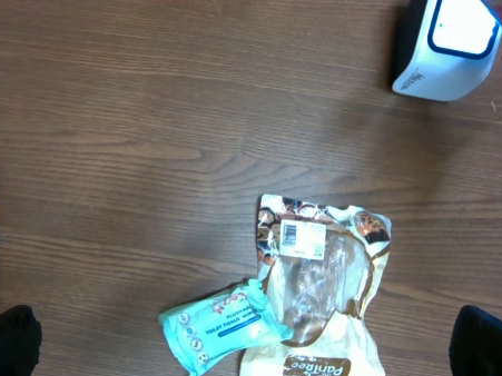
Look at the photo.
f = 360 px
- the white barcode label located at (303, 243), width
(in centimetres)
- Just about 4.7 cm.
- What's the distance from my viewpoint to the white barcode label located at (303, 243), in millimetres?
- Depth: 398 mm.
